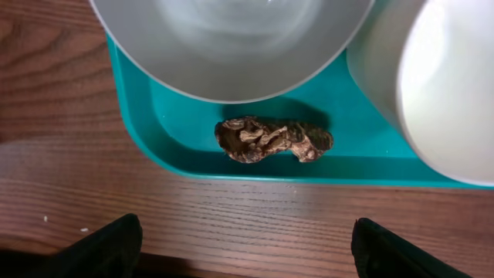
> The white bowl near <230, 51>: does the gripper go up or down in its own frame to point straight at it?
You'd move up.
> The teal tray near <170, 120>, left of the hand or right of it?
Left, judging by the image.
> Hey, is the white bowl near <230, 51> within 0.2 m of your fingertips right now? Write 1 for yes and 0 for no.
1
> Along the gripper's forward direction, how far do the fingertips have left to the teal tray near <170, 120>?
Around 89 mm forward.
